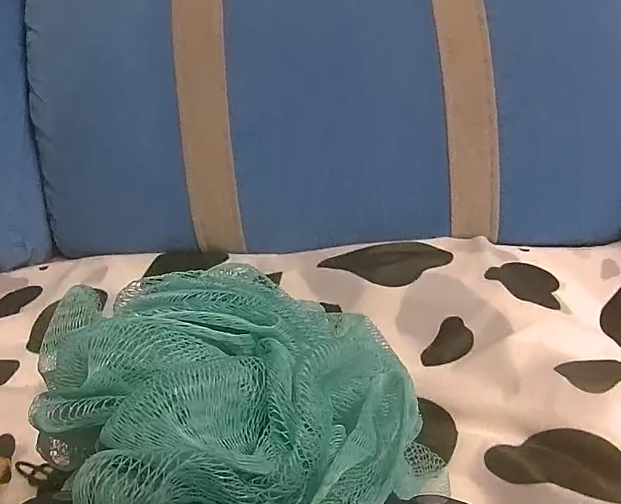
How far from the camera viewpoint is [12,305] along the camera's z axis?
19.89 inches

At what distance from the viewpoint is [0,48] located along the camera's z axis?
1.763ft

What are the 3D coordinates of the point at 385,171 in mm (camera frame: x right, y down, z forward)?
(61, -67, 489)

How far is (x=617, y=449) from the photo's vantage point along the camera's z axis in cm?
28.4

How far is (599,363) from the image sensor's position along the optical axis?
13.53 inches

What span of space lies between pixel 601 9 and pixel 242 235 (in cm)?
37.2

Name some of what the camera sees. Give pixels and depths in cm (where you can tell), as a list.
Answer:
- blue striped cushions (339, 70): 47.2 cm
- teal mesh bath pouf (227, 413)

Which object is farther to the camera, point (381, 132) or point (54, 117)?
point (54, 117)

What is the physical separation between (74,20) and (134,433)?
506mm

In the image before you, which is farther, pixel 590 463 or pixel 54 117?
pixel 54 117

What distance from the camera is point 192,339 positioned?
115 millimetres

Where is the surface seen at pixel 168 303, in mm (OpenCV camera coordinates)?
(-30, 11, 125)

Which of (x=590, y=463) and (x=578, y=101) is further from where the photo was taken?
(x=578, y=101)

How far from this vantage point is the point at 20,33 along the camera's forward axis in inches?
21.45

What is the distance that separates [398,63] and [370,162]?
0.278ft

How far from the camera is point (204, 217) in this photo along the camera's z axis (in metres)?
0.523

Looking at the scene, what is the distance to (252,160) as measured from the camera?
1.644ft

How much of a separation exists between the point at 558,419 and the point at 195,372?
265 mm
